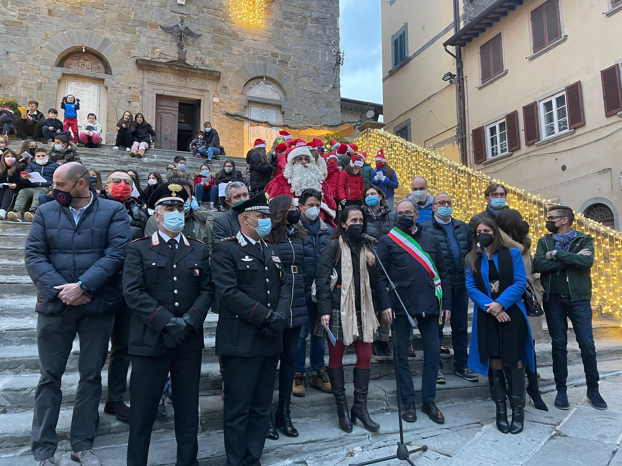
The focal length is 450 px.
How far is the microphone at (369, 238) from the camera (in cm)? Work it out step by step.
Opposite edges: (360, 234), (377, 243)
Actual size parallel to the image plane ~ 15.9 cm
Size in the image = sqrt((377 - 360)**2 + (243 - 234)**2) = 19 px
Distance from the camera = focal length * actual size / size in the image = 450 * 15.9 / 19 = 376.6 cm
